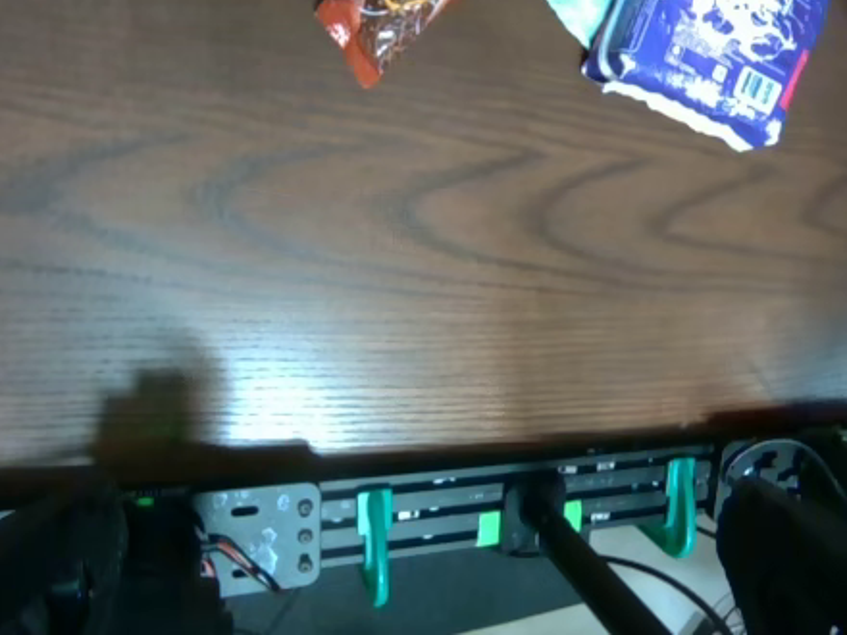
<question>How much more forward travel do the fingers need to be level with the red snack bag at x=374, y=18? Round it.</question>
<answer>31 cm</answer>
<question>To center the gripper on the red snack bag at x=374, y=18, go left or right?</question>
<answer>left</answer>
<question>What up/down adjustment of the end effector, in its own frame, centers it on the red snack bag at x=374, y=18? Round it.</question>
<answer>5 cm up</answer>
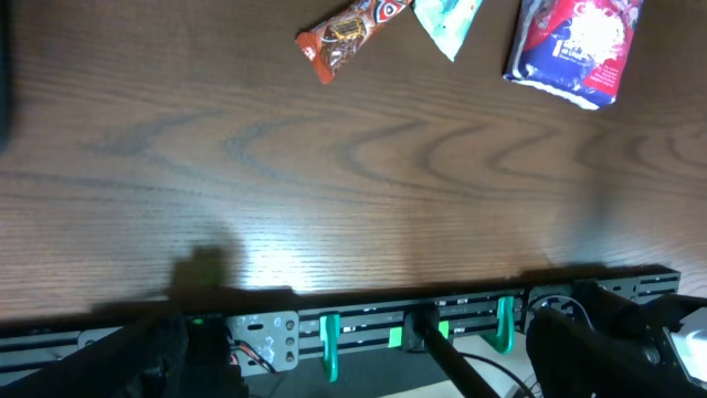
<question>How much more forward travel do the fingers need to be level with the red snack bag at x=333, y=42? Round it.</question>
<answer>31 cm</answer>
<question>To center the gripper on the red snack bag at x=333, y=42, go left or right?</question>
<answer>left</answer>
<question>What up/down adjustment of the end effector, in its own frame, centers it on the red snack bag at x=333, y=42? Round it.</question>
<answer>6 cm up</answer>
